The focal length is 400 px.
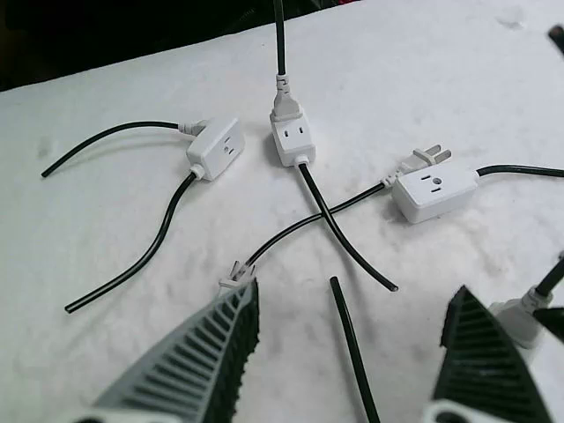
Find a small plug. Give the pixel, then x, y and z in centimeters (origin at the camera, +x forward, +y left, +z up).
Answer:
(236, 274), at (25.7, 3.0, -4.0)

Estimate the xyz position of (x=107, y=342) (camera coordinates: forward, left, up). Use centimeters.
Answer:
(24.3, 10.6, -7.9)

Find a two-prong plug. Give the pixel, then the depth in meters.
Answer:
(424, 157), 0.283 meters

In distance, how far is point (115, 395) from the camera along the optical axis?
0.080 meters

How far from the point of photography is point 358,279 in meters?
0.247

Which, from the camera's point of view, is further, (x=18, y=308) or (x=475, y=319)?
(x=18, y=308)

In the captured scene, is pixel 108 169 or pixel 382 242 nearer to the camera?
pixel 382 242

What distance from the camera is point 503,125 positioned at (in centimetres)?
30.8

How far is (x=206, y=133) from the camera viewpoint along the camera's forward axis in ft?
0.986

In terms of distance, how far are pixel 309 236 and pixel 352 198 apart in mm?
42

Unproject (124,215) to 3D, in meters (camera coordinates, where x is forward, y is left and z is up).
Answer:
(0.302, 0.120, -0.002)

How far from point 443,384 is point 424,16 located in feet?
1.370

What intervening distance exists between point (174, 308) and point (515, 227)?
0.221m

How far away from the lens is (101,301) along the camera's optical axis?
260 mm

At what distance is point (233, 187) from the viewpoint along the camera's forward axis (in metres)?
0.305

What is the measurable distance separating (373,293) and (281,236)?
0.069m

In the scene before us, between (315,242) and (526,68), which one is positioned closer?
(315,242)

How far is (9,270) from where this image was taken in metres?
0.284

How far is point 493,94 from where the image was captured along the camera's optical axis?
12.98 inches
